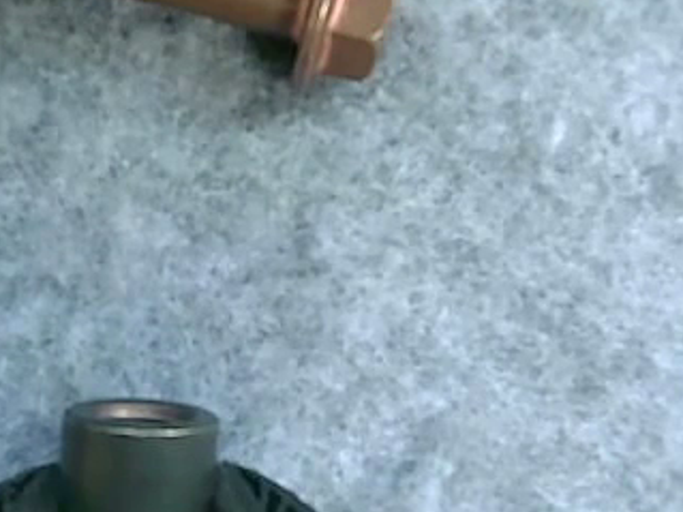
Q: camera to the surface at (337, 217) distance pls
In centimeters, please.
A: 14.4 centimeters
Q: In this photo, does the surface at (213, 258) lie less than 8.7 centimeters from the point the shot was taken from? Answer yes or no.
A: No
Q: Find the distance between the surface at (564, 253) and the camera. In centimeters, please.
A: 14.9 centimeters
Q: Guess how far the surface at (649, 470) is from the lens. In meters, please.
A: 0.150 meters
